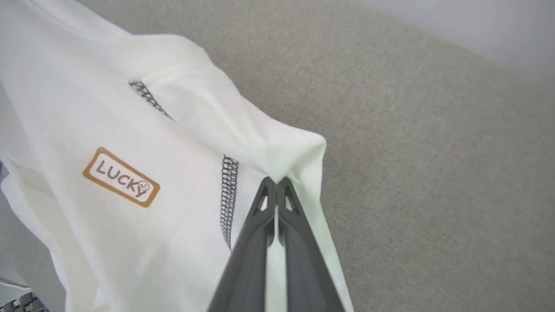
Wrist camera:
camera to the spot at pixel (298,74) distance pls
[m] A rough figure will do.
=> 0.23 metres.
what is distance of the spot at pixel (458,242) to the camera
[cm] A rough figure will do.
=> 18 centimetres.
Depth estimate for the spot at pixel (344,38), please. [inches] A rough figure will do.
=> 10 inches.
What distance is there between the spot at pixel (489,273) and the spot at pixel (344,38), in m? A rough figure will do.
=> 0.27 metres.
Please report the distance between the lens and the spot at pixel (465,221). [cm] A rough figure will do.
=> 19 centimetres.
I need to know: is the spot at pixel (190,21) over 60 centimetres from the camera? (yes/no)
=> No.
